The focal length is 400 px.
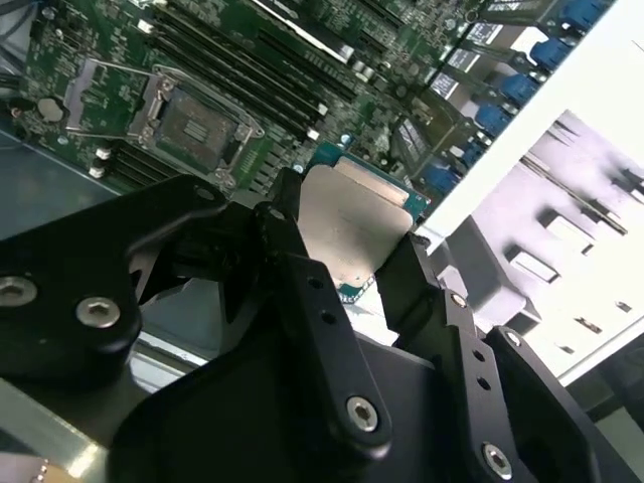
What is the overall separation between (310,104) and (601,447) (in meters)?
0.299

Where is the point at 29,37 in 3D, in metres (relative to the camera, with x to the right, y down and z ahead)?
(-0.234, -0.162, 0.317)

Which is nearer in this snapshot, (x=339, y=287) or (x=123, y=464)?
(x=123, y=464)

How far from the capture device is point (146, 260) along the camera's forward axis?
3.33 inches

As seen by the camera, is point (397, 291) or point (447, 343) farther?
point (397, 291)

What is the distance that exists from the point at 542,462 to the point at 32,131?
433mm

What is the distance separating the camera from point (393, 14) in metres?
0.295

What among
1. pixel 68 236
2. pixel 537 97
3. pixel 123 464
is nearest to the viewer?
pixel 123 464

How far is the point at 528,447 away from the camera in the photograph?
91mm

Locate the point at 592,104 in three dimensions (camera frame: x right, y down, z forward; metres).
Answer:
(0.232, -0.116, 0.336)

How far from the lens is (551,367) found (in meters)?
0.494

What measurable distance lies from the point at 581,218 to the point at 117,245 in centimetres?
42.5

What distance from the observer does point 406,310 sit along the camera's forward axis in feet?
0.426

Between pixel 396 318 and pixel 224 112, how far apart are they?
0.874 ft

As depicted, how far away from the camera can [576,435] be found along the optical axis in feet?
0.277

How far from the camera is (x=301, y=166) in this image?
1.156ft

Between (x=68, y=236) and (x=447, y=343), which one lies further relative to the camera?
(x=447, y=343)

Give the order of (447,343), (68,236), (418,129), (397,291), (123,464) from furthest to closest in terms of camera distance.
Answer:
(418,129), (397,291), (447,343), (68,236), (123,464)

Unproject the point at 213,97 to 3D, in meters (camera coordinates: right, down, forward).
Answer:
(-0.089, -0.119, 0.332)

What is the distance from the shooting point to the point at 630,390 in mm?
1422

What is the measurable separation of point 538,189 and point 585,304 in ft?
0.548

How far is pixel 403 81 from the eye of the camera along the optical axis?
320mm

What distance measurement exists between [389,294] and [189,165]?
27.7 cm
